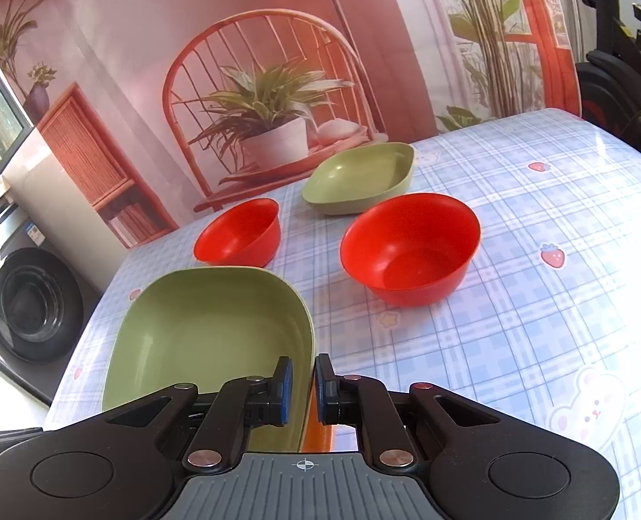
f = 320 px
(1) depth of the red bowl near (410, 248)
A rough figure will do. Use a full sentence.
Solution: Measured from the camera, the red bowl near (410, 248) is 308 millimeters away.
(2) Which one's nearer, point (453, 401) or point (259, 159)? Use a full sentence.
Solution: Looking at point (453, 401) and point (259, 159), the camera sits closer to point (453, 401).
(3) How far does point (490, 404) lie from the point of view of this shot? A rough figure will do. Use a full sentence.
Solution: Point (490, 404) is at a depth of 182 millimeters.
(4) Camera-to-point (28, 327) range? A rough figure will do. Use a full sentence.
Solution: As far as I can tell, point (28, 327) is 953 millimeters from the camera.
